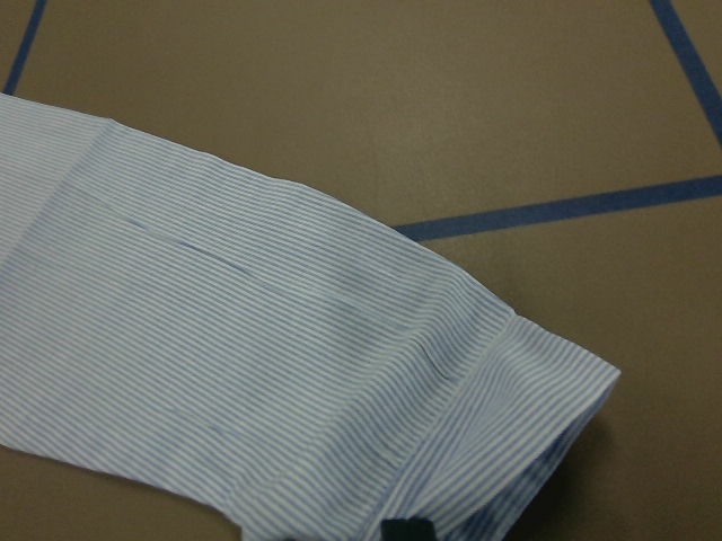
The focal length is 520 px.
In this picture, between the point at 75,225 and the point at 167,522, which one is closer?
the point at 167,522

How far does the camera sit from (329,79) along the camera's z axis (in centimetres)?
29.4

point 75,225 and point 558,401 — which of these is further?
point 75,225

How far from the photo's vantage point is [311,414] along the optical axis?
205 mm

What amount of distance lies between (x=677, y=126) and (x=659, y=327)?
0.327ft

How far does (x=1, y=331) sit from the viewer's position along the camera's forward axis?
25.6 centimetres

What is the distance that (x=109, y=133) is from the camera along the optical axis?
0.308 meters

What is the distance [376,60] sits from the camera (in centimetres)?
29.4

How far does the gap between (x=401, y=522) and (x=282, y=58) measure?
0.257 m

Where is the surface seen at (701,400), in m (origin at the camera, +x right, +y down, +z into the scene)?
(0.122, 0.048, 0.187)

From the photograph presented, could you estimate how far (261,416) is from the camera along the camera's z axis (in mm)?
212

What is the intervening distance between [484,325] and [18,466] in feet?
0.682

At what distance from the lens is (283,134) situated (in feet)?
0.925

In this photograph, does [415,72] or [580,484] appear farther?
[415,72]

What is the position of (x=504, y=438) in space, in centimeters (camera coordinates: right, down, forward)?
(4.8, 5.7, 17.5)

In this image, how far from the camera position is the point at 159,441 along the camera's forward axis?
21.5 centimetres

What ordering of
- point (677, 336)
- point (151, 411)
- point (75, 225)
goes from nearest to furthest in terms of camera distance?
point (677, 336)
point (151, 411)
point (75, 225)

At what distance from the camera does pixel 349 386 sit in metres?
0.207

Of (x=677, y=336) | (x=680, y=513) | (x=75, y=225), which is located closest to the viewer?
(x=680, y=513)

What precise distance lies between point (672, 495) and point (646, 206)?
0.379ft

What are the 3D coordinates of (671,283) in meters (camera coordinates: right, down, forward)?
(0.123, 0.006, 0.208)

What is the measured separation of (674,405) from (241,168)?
0.729 ft

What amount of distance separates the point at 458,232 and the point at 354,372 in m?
0.079
